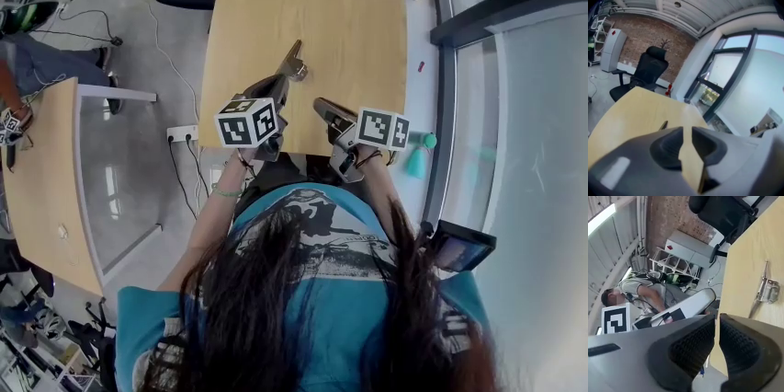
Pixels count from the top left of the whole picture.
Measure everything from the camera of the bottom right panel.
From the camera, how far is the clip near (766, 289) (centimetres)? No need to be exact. 22 centimetres
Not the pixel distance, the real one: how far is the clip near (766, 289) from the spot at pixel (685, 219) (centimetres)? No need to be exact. 315 centimetres
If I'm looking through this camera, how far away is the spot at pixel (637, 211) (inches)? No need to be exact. 92 inches
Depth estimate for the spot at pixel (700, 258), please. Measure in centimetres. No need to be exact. 310 centimetres
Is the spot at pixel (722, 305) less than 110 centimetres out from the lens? yep
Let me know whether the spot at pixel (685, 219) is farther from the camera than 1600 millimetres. yep
